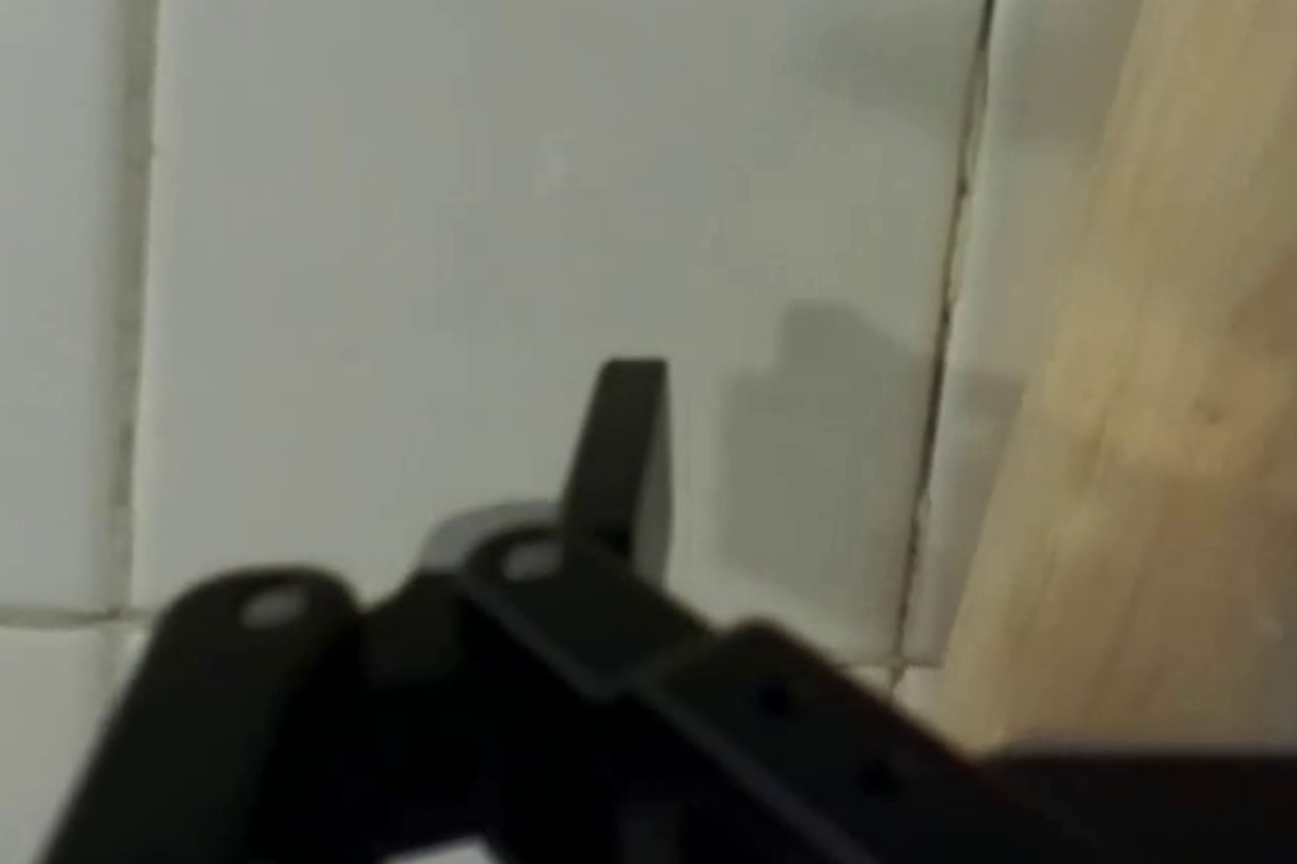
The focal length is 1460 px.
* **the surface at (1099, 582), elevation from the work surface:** 5.3 centimetres
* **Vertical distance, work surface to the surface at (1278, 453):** 6.0 centimetres
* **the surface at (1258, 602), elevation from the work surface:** 6.0 centimetres
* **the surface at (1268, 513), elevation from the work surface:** 6.0 centimetres
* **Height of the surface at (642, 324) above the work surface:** 0.0 centimetres
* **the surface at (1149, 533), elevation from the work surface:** 5.6 centimetres
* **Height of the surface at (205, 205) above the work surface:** 0.0 centimetres
